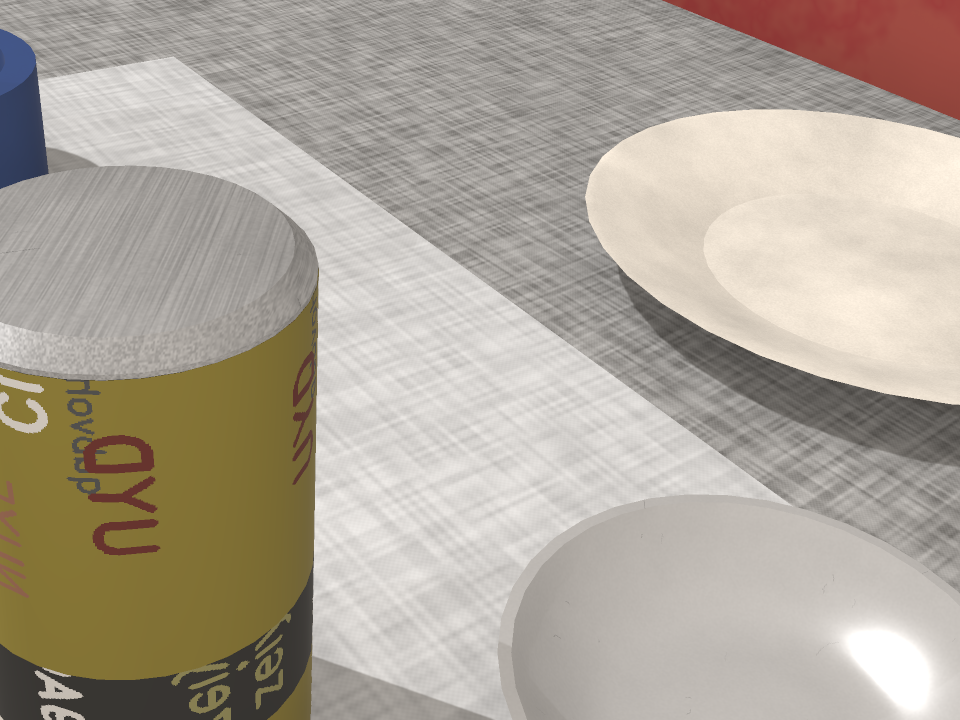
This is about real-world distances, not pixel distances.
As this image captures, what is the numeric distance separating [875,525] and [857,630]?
57 millimetres

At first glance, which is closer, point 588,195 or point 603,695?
point 603,695

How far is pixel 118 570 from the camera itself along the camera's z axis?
211mm

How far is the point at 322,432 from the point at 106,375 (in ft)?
0.611

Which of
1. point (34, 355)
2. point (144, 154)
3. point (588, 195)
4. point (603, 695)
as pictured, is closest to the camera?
point (34, 355)

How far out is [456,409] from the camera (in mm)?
389

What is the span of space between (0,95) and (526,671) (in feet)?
0.921

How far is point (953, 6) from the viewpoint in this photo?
605mm

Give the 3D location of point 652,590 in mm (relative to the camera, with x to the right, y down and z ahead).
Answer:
(43, 57, 317)

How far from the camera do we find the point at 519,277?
0.459 meters

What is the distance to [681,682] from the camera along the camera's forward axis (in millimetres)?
300

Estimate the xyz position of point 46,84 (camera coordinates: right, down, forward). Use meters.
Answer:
(-0.191, -0.121, 0.563)

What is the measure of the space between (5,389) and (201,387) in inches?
1.13

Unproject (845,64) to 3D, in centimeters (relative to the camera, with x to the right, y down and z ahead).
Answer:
(18.8, -15.2, 65.8)

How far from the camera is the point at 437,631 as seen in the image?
0.313 meters

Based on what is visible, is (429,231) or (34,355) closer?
(34,355)

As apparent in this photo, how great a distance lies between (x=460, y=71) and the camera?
0.618 meters

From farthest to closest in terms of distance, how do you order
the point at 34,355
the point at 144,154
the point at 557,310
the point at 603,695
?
the point at 144,154, the point at 557,310, the point at 603,695, the point at 34,355

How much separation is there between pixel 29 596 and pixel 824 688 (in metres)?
0.184

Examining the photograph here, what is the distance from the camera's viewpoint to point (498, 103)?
59.0 cm

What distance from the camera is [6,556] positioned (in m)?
0.214
